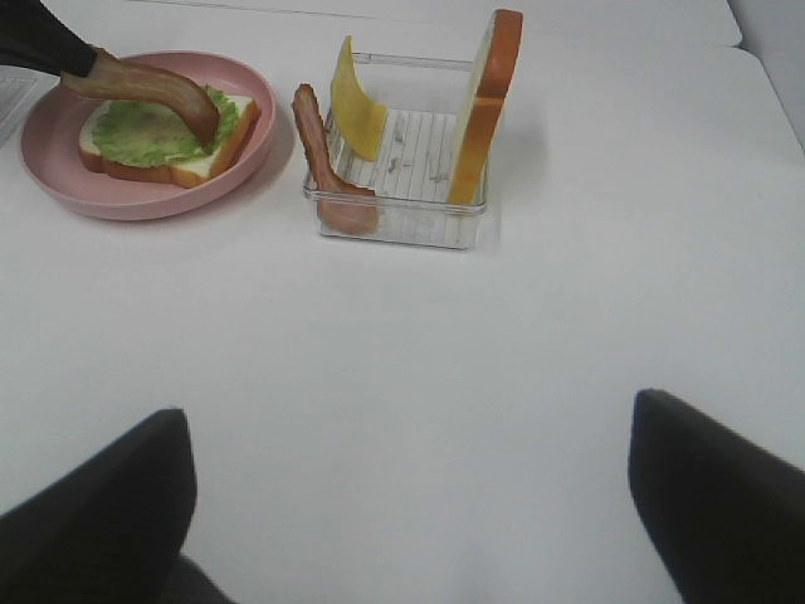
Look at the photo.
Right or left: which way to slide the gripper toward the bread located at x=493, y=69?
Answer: My answer: right.
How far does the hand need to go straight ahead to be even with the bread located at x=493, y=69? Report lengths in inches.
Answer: About 13.1 in, forward only.
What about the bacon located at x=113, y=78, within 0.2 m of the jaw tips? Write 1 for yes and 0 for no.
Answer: 0
